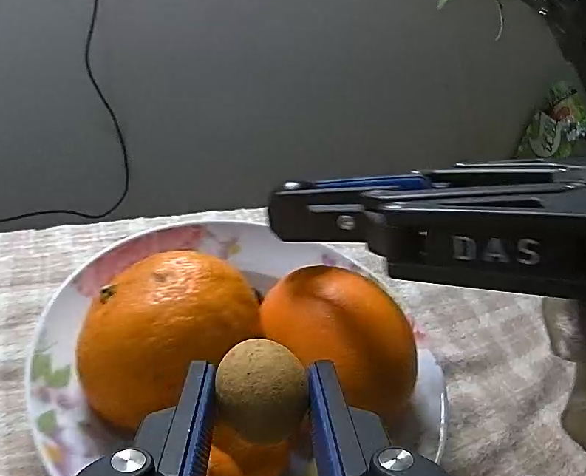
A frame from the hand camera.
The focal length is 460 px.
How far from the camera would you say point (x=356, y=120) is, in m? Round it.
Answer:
Close to 0.64m.
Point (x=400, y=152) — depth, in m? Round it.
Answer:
0.72m.
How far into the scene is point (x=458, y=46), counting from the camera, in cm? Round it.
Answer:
Depth: 62cm.
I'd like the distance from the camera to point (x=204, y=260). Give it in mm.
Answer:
It's about 162mm away.
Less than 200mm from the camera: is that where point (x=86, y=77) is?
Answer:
no
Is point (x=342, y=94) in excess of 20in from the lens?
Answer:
yes
